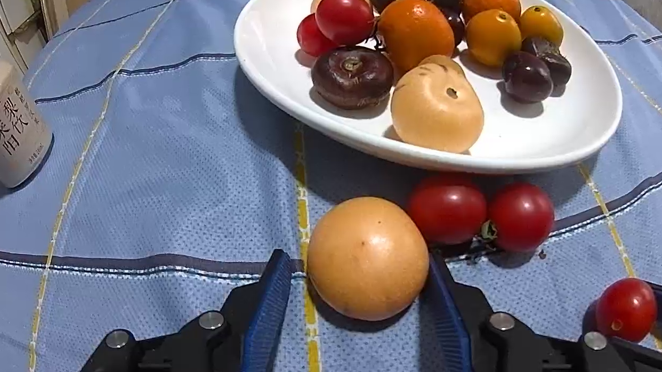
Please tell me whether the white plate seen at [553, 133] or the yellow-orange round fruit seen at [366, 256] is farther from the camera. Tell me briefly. The white plate is further away.
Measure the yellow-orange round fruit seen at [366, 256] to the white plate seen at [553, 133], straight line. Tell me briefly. Close to 0.135 meters.
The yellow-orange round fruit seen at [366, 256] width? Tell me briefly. About 0.041 meters across.
